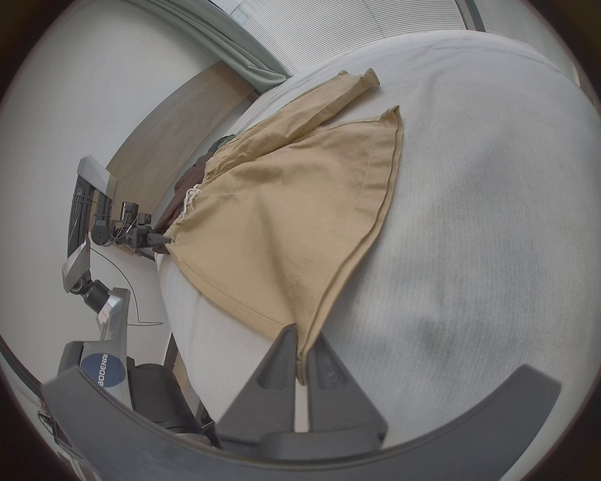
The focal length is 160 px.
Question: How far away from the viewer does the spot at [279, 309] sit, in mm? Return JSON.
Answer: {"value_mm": 112}

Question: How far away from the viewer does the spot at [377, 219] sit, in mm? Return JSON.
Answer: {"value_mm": 94}

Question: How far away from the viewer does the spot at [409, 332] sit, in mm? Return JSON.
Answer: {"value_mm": 64}

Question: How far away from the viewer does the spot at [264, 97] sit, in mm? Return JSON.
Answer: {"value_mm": 851}

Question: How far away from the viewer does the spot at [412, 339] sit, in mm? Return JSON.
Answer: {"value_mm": 61}

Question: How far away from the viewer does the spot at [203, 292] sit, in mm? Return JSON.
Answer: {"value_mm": 176}

